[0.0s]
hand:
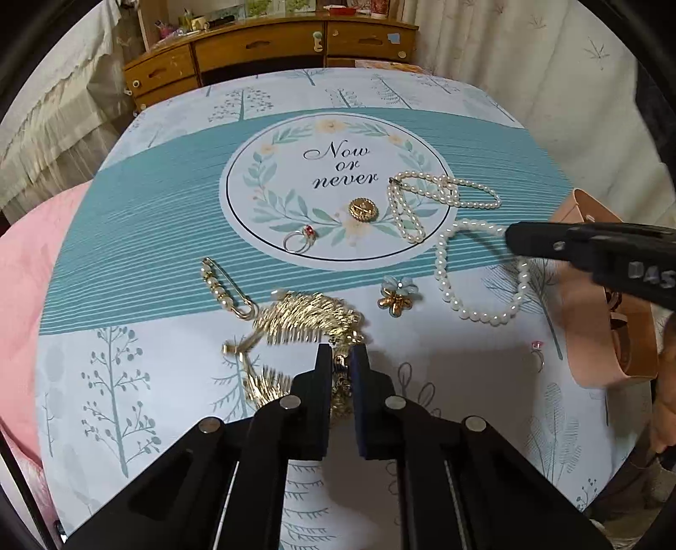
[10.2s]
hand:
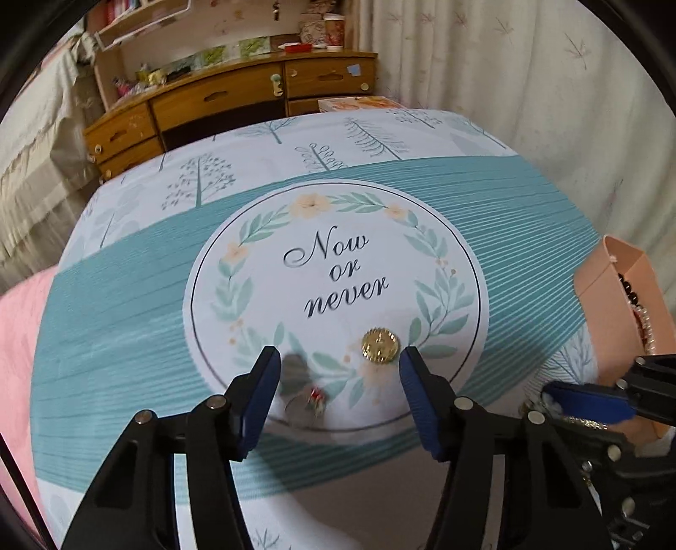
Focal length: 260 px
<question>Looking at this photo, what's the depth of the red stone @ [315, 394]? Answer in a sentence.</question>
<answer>The distance from the camera to the red stone @ [315, 394] is 4.8 inches.</answer>
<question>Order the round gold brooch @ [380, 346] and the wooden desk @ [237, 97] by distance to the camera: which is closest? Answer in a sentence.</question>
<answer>In the depth comparison of the round gold brooch @ [380, 346] and the wooden desk @ [237, 97], the closer one is the round gold brooch.</answer>
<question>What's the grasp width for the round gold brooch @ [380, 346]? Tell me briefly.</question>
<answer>The round gold brooch @ [380, 346] is approximately 0.8 inches in width.</answer>
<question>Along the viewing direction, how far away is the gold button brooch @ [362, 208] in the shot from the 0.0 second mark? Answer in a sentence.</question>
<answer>The depth of the gold button brooch @ [362, 208] in the shot from the 0.0 second mark is 6.9 inches.</answer>
